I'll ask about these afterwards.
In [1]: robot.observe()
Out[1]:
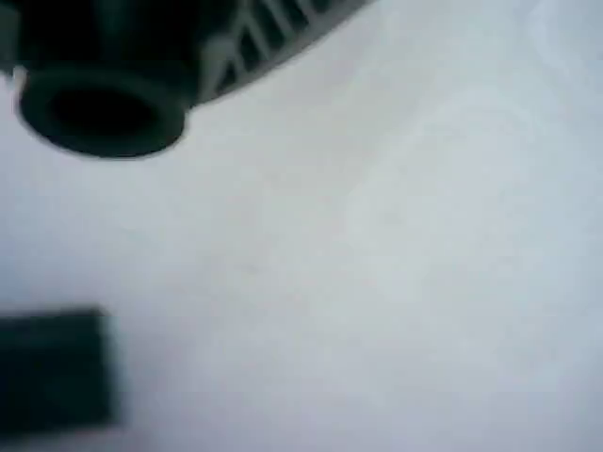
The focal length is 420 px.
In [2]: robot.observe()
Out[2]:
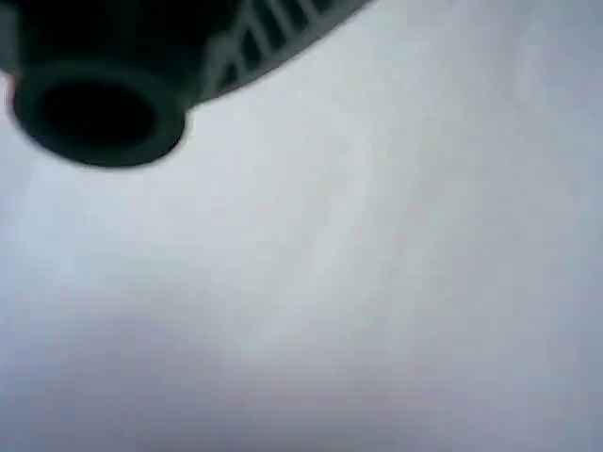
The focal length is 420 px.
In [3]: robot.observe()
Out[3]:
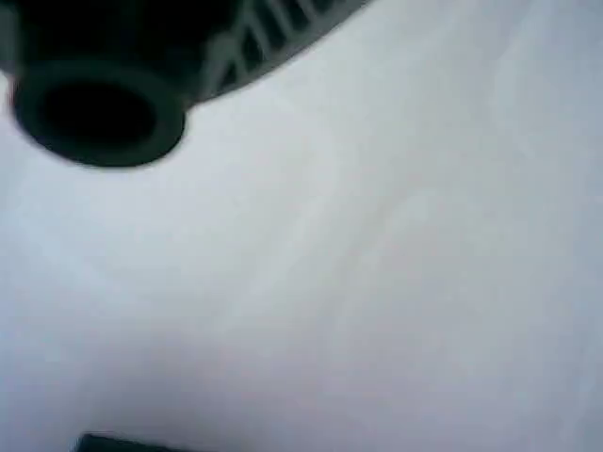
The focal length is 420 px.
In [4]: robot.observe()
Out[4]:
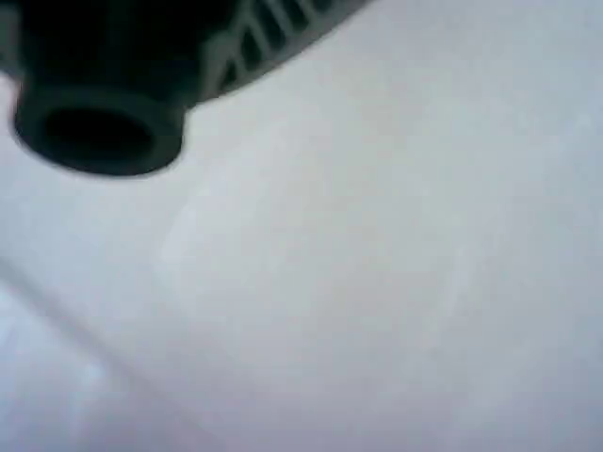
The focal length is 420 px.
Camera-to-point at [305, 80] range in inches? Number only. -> 7.2
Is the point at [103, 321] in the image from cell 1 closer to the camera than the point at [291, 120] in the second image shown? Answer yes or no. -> No.
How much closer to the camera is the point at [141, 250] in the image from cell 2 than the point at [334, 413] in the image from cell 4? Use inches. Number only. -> 1.7
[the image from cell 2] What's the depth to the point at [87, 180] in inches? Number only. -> 7.1
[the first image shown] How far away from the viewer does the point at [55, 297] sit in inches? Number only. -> 8.1
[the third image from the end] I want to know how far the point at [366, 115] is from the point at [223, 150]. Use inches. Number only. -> 2.4
